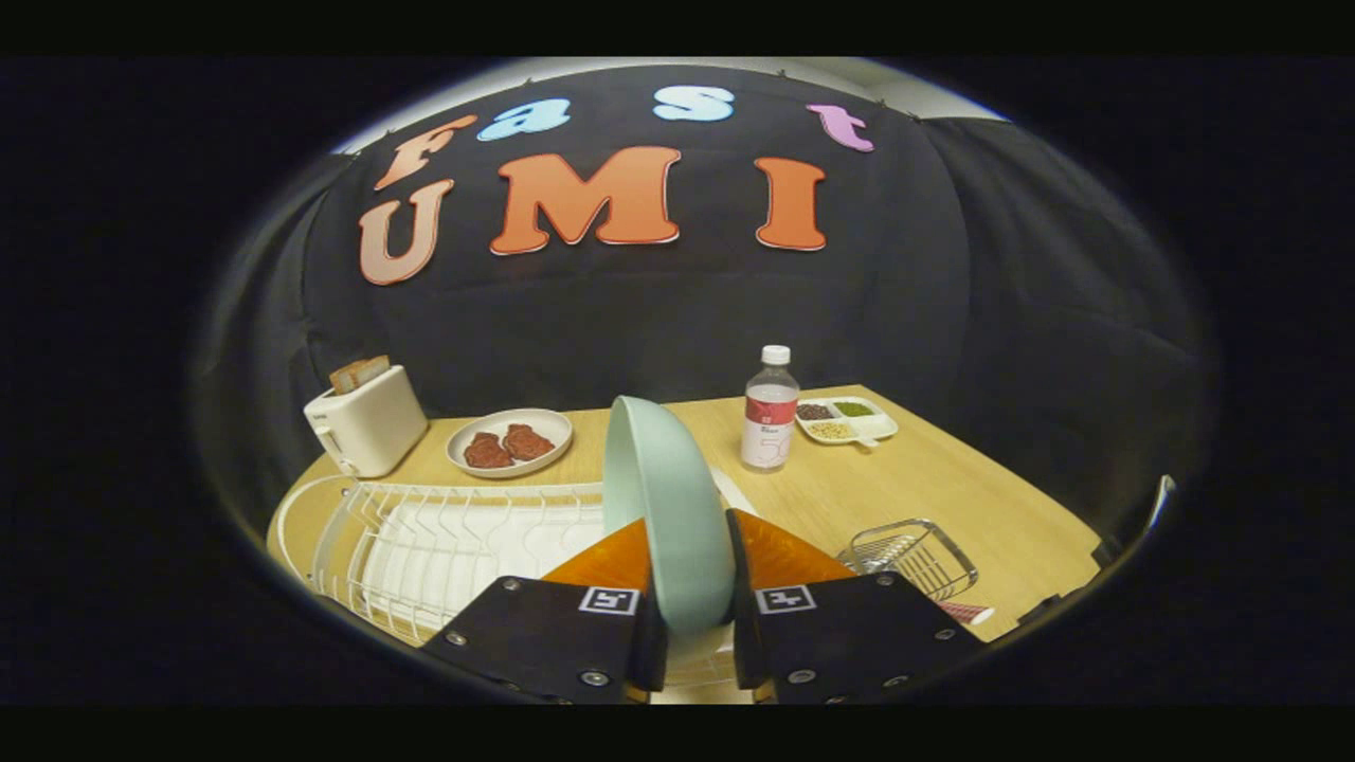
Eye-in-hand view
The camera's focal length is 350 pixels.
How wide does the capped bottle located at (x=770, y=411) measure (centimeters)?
around 5.9 centimeters
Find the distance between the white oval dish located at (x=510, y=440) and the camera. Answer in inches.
around 17.3 inches
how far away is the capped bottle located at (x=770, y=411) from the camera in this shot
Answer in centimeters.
around 38.1 centimeters
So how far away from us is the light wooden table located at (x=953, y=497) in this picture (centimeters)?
around 31.1 centimeters
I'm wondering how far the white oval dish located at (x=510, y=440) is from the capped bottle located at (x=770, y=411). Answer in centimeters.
around 34.9 centimeters
